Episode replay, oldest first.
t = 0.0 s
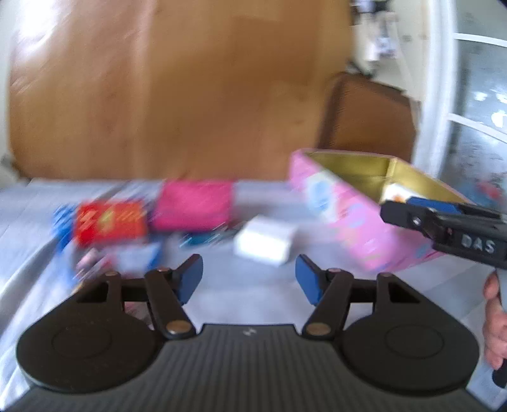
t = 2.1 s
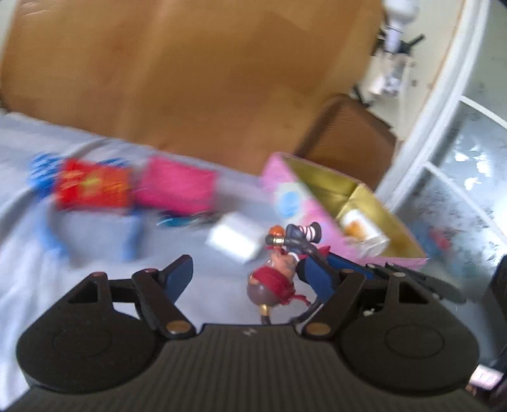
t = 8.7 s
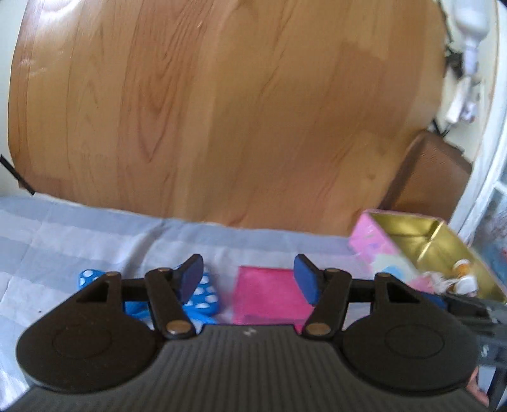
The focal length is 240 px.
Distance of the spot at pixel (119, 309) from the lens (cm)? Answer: approximately 6.2cm
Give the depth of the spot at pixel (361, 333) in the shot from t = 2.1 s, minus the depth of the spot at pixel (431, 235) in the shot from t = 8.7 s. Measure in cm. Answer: -40.4cm
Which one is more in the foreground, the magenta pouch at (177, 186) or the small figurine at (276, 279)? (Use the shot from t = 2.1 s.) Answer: the small figurine
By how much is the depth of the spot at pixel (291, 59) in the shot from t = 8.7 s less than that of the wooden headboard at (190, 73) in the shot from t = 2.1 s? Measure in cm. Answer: 9.7cm
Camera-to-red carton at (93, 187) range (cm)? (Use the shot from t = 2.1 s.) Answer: approximately 21.4cm
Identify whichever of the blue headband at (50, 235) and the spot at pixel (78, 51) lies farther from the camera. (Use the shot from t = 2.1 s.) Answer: the spot at pixel (78, 51)
